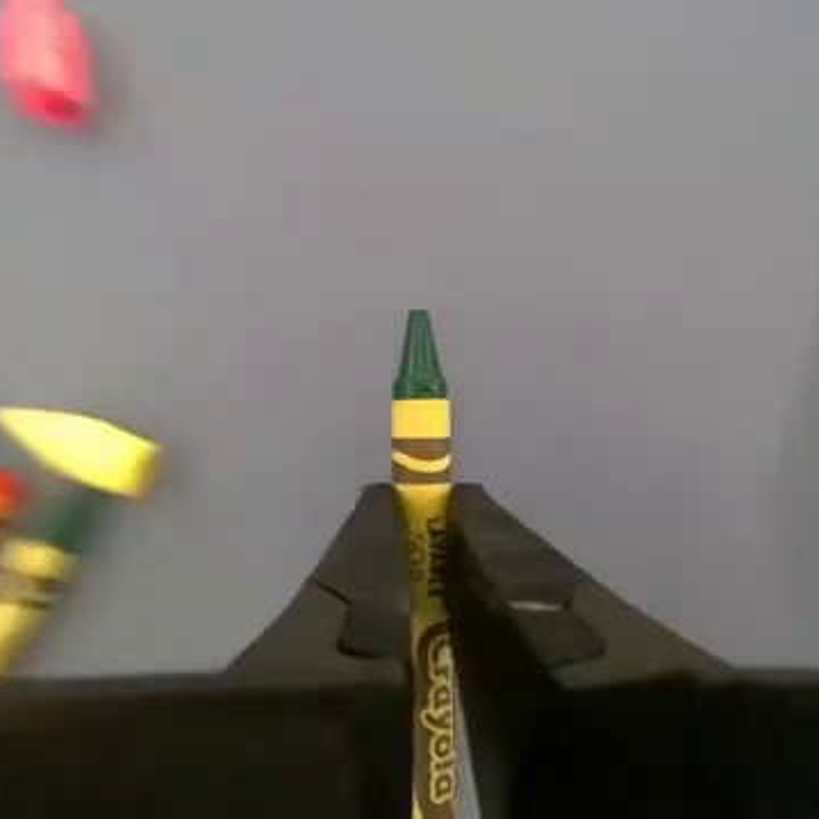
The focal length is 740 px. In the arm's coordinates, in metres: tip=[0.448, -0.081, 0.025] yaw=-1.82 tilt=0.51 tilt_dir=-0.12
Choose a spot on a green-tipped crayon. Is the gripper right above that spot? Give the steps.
Green-tipped crayon: pixel (417, 433)
Spot straight below the gripper: (421, 529)
Gap right in the picture ≈ -0.001 m
Gap up in the picture ≈ 0.014 m
Picture right, in the arm's axes = (cos(yaw), sin(yaw)) = (cos(-1.82), sin(-1.82)) = (-0.247, -0.969)
Picture up, in the arm's axes = (-sin(yaw), cos(yaw)) = (0.969, -0.247)
Move = gap right × picture right + gap up × picture up = -0.001 × (-0.247, -0.969) + 0.014 × (0.969, -0.247) = (0.014, -0.002) m
New position = tip + move = (0.448, -0.081) + (0.014, -0.002) = (0.462, -0.083) m
Distance to move = √(0.014² + (-0.002)²) = 0.014 m
Lined up (within 0.02 m)? 0.014 < 0.02, so yes
